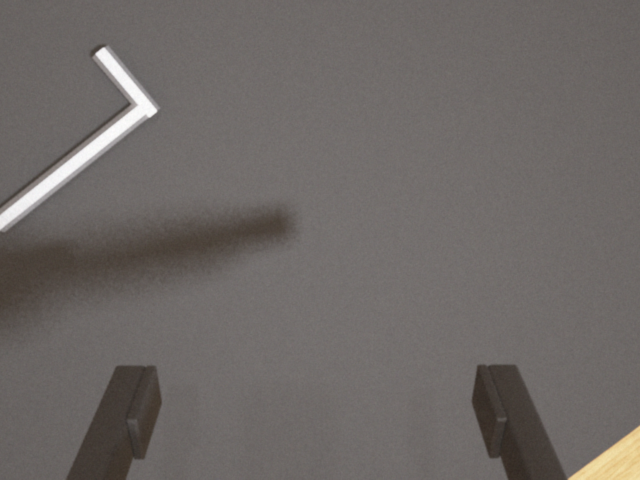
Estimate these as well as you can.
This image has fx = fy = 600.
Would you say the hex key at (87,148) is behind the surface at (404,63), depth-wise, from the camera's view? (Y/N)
N
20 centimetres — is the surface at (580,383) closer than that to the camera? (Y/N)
N
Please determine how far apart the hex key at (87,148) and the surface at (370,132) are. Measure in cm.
10.7 centimetres
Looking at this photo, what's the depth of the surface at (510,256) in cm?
27.6 centimetres
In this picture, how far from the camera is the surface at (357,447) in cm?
27.0 centimetres
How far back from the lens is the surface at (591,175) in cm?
28.1 centimetres
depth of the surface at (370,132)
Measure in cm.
24.1 centimetres
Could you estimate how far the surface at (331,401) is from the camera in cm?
26.1 centimetres
